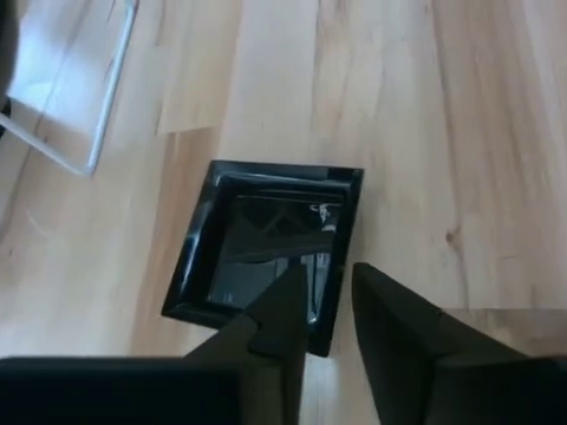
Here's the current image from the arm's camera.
1. Between pixel 150,36 and the square black plate at 265,250, how far is it?
Options: 0.11 m | 0.27 m | 0.17 m
0.17 m
2. which of the square black plate at 265,250 and pixel 150,36 does the camera see from farther away
Options: pixel 150,36 | the square black plate at 265,250
pixel 150,36
3. Length of the straight line joining pixel 125,313 and pixel 502,368?
Options: 0.15 m | 0.04 m | 0.08 m
0.15 m
